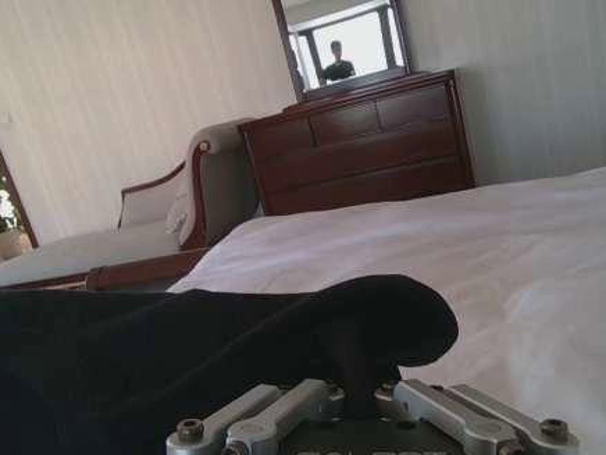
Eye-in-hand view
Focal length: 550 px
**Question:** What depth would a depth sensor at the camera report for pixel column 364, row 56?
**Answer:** 10.3 feet

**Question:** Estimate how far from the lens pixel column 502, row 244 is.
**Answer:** 2.7 feet

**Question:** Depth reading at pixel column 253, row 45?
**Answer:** 10.9 feet

